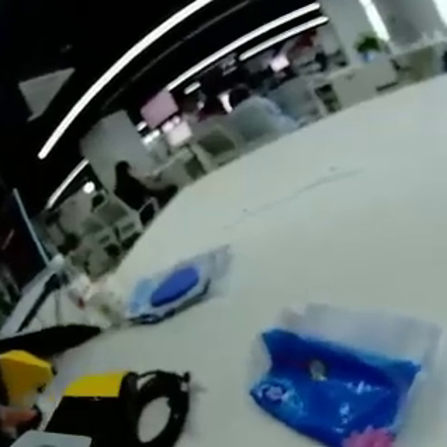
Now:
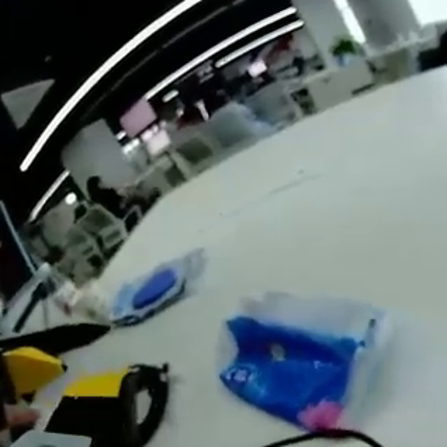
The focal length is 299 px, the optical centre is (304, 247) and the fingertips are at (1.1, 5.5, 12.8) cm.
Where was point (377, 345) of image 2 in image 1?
[433, 369]
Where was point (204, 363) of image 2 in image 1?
[232, 374]
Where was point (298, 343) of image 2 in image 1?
[343, 362]
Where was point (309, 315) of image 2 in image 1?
[356, 332]
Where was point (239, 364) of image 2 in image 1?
[272, 380]
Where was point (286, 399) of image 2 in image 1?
[326, 423]
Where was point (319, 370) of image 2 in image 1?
[366, 393]
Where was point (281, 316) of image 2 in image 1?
[325, 332]
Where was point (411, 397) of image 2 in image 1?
out of view
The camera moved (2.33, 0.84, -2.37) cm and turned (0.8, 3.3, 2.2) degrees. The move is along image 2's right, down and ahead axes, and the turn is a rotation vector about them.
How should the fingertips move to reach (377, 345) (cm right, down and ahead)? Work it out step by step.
Match in image 1: (433, 369)
Lens distortion: too large to triangulate
Depth by eye ≈ 20.6 cm
Right of the camera ≈ 5.3 cm
Down from the camera ≈ 7.2 cm
Offset = (right, down, depth) - fingertips = (5.3, 7.2, 20.6) - (1.1, 5.5, 12.8) = (4.2, 1.7, 7.8) cm
Between the fingers? no
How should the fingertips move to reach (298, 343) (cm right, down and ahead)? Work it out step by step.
Match in image 1: (343, 362)
Lens distortion: too large to triangulate
Depth by eye ≈ 22.0 cm
Right of the camera ≈ -0.5 cm
Down from the camera ≈ 7.4 cm
Offset = (right, down, depth) - fingertips = (-0.5, 7.4, 22.0) - (1.1, 5.5, 12.8) = (-1.6, 1.9, 9.2) cm
Between the fingers? no
